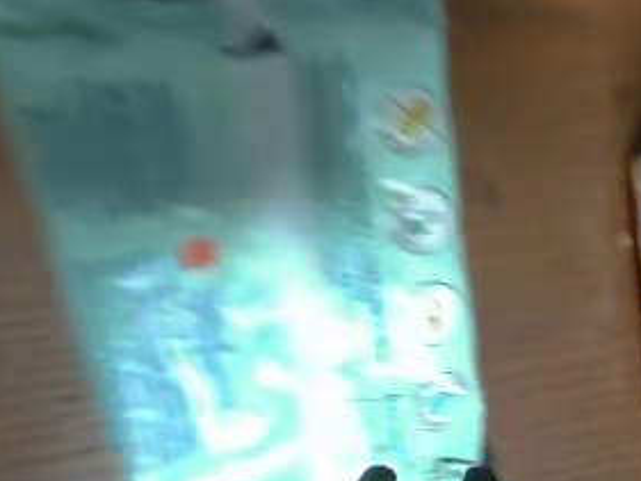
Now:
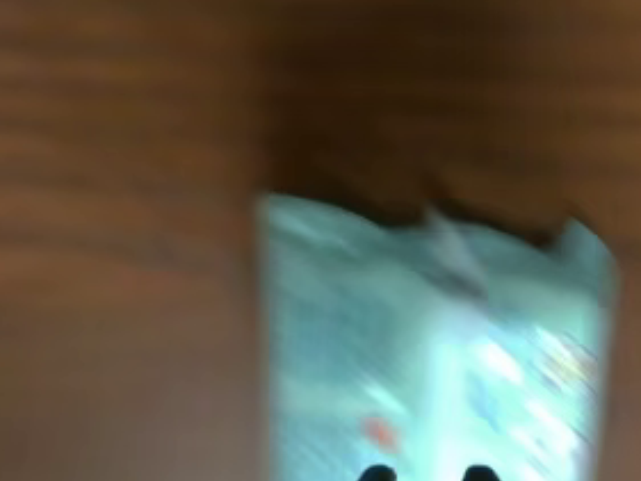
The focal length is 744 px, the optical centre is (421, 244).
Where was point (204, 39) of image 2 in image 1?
out of view
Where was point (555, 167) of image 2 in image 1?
out of view
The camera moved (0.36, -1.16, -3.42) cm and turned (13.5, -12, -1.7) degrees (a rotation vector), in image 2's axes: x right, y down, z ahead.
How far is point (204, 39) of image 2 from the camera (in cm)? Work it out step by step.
Same point in image 1: out of view, so can't triangulate
Depth by eye ~ 18.6 cm
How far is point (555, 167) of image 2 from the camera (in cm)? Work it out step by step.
Same point in image 1: out of view, so can't triangulate
Depth by eye ~ 19.3 cm
